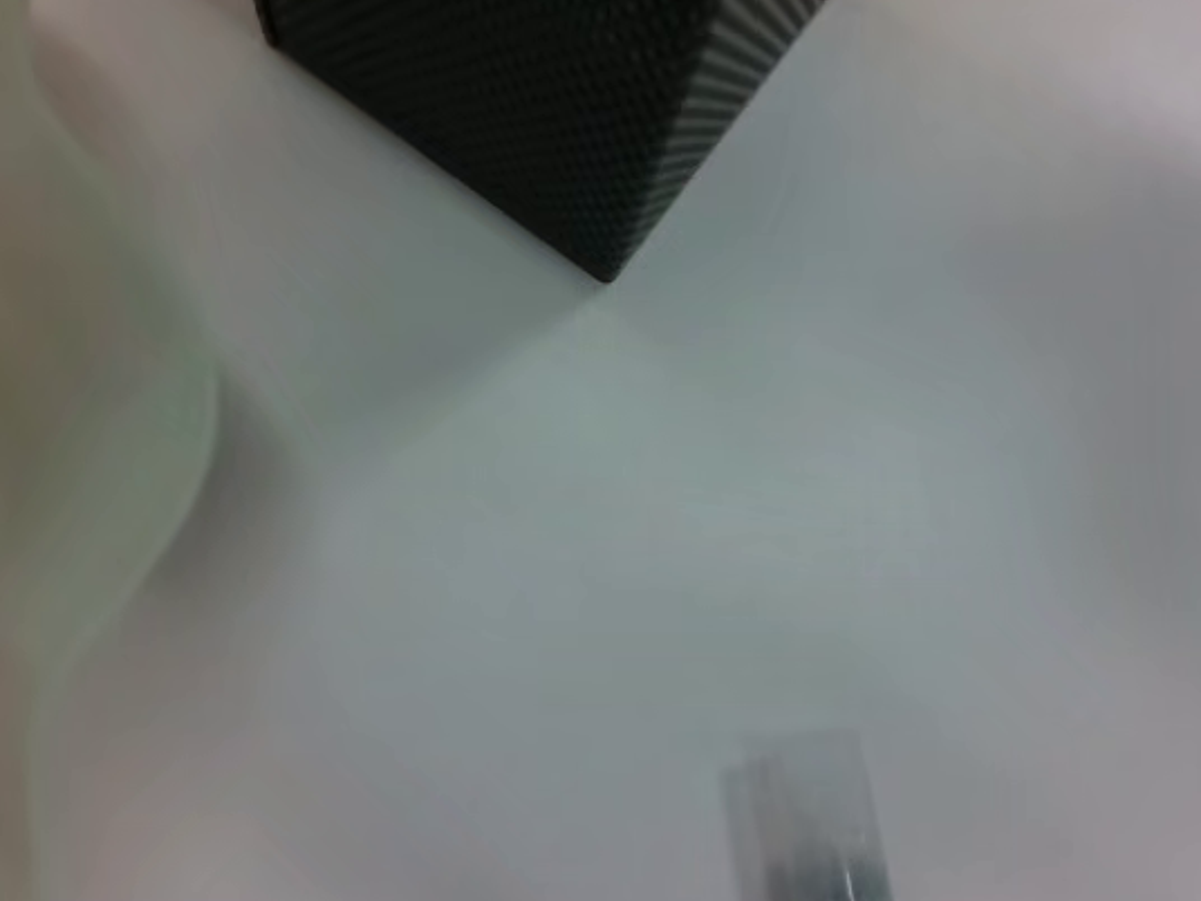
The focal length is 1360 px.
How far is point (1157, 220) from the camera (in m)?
0.234
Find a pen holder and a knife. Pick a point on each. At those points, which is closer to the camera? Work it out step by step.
Pen holder: pixel (563, 45), depth ≈ 17.1 cm
Knife: pixel (812, 866), depth ≈ 20.7 cm
Comparison: 17.1 < 20.7
Answer: pen holder
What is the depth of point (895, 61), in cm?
23.8
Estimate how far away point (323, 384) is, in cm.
21.9
